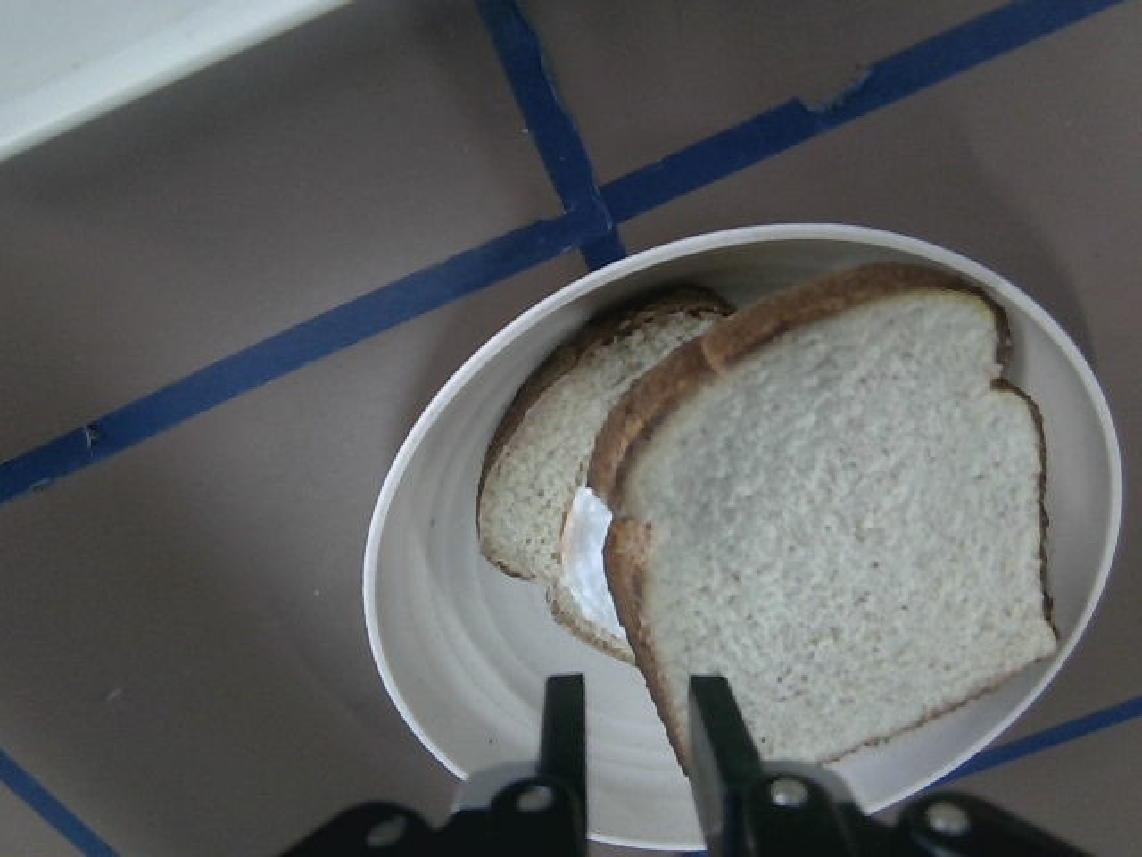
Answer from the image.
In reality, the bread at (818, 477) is 0.11 m wide.
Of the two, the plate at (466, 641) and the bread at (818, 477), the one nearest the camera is the bread.
